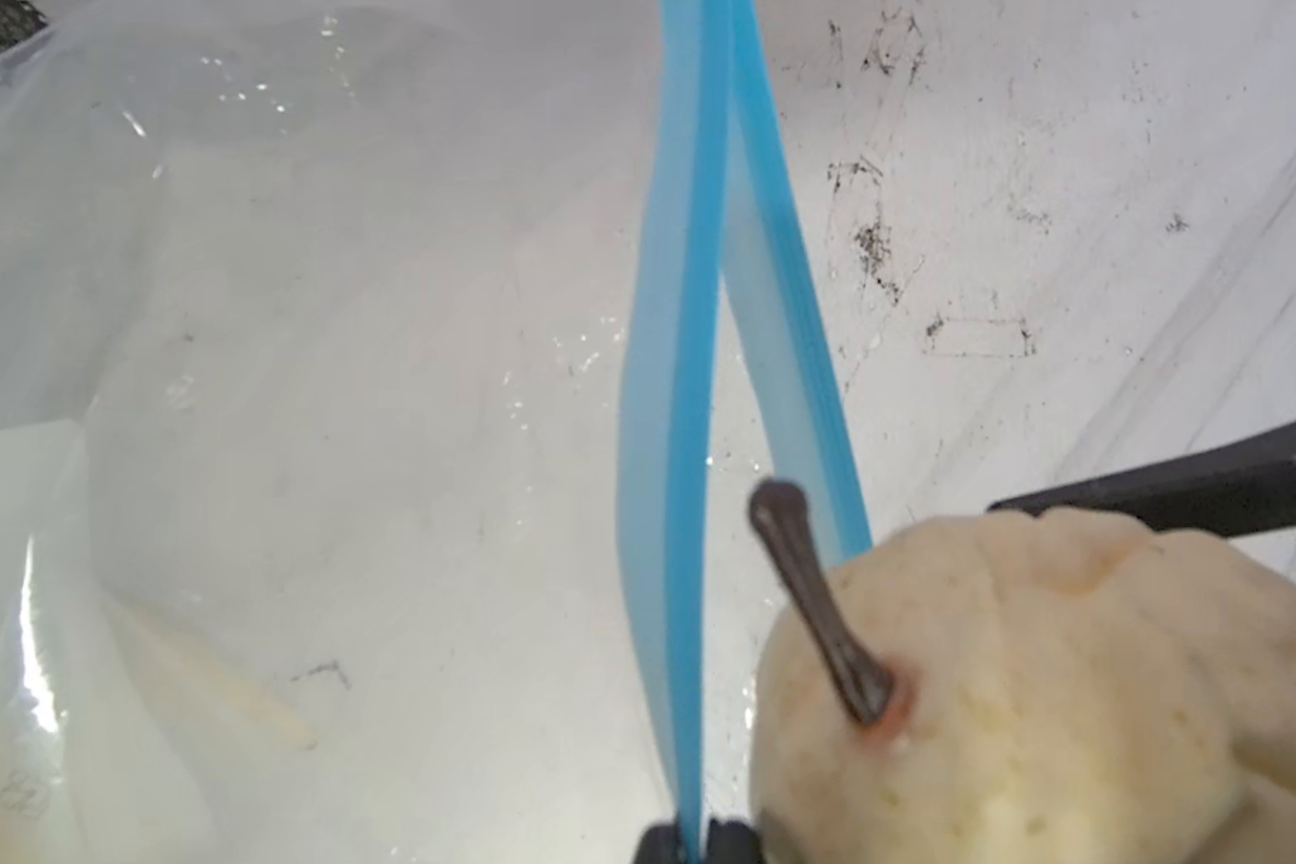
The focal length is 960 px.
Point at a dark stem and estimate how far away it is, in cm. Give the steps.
Location: (779, 519)
Endpoints: (764, 480), (882, 717)
Size in pixels = √((882 − 764)² + (717 − 480)²) = 265 px
Physical size ≈ 2.1 cm
Distance from the camera = focal length × physical size ÷ size in pixels = 960 × 2.1 ÷ 265 = 7.6 cm
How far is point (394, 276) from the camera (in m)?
0.26
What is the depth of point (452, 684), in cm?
25.8
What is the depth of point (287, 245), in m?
0.24
